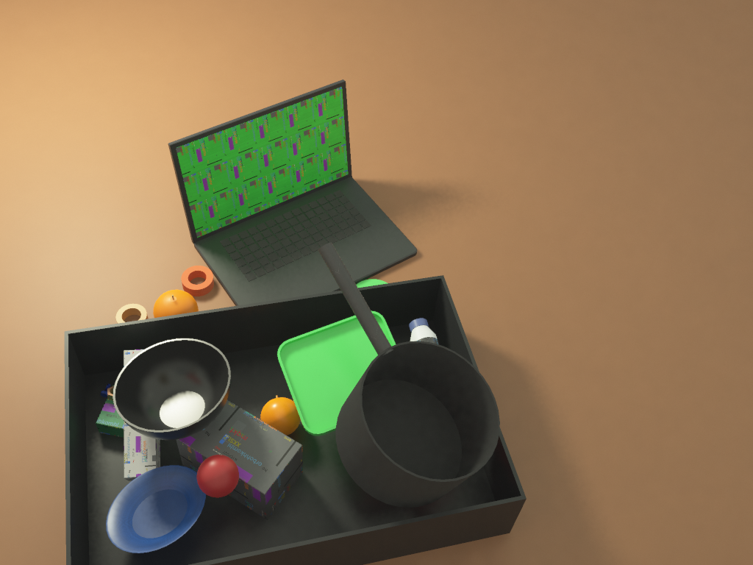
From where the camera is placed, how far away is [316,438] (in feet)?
4.21

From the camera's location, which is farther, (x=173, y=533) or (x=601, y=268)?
(x=601, y=268)

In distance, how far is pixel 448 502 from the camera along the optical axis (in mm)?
1232

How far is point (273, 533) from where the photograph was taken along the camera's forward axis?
1.19m

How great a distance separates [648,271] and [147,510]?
0.99 metres

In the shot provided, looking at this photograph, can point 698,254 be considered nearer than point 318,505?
No

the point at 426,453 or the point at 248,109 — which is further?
the point at 248,109

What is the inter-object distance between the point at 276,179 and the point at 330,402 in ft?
1.64

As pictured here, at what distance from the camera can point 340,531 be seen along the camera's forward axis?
1.19m

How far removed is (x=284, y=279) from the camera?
146.9 cm

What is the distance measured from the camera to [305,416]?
121.7 cm

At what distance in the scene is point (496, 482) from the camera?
122.0 centimetres

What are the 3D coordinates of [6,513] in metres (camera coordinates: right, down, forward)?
(-0.533, 0.332, 1.182)

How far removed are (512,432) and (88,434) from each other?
2.175 feet

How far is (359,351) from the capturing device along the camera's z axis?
1262mm

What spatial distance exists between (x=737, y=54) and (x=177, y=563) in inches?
68.53

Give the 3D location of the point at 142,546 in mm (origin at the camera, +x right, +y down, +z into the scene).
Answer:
(-309, 349, 1085)
